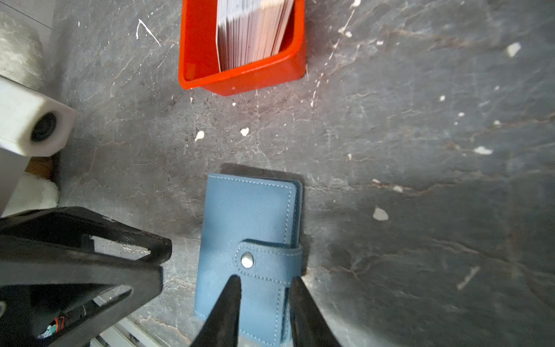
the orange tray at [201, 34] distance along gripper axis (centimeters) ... 13
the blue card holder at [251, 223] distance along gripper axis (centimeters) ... 5
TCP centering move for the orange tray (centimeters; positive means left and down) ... (5, -11)
